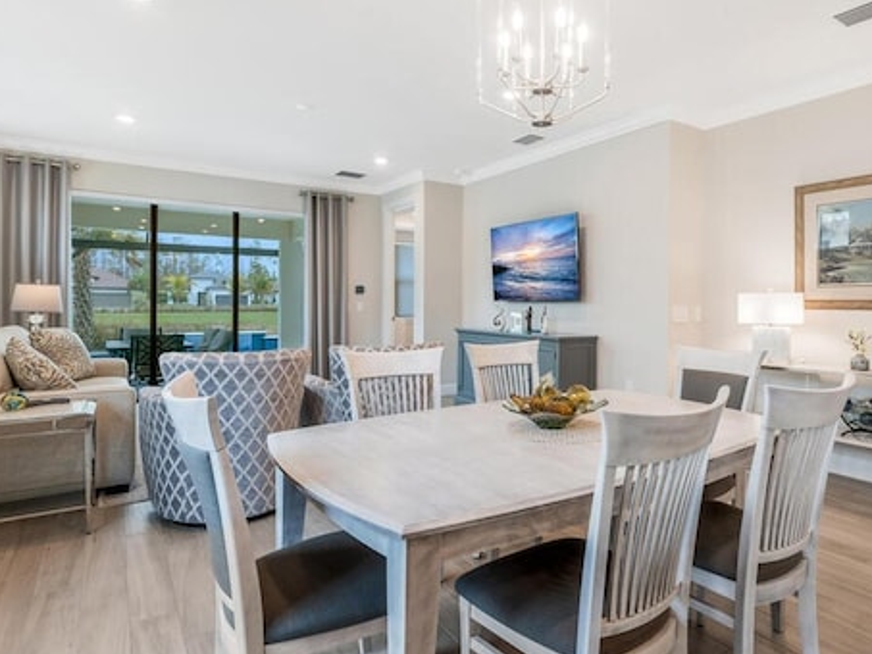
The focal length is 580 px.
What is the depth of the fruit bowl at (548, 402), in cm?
213.1
